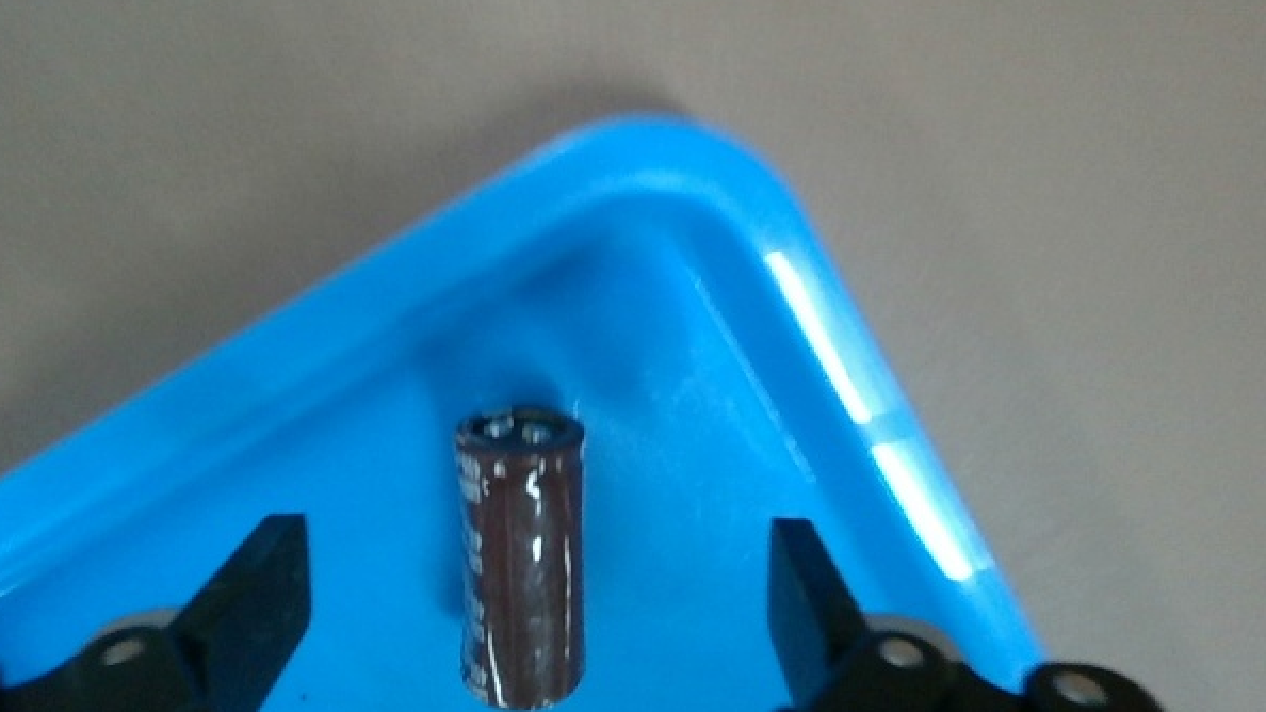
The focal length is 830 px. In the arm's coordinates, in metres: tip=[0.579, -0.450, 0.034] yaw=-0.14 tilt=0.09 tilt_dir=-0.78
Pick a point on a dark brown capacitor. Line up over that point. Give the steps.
Dark brown capacitor: at (521, 457)
Where the gripper would land: (538, 540)
Gap right in the image: about -0.003 m
Gap up in the image: about 0.019 m
Image right, in the arm's axes = (cos(yaw), sin(yaw)) = (cos(-0.14), sin(-0.14)) = (0.990, -0.140)
Image up, in the arm's axes = (-sin(yaw), cos(yaw)) = (0.140, 0.990)
Move = gap right * image right + gap up * image up = -0.003 * (0.990, -0.140) + 0.019 * (0.140, 0.990) = (0.000, 0.019) m
New position = tip + move = (0.579, -0.450) + (0.000, 0.019) = (0.579, -0.431) m
Distance to move = sqrt(0.000^2 + 0.019^2) = 0.019 m
Lined up already (within 0.02 m)? 0.019 < 0.02, so yes
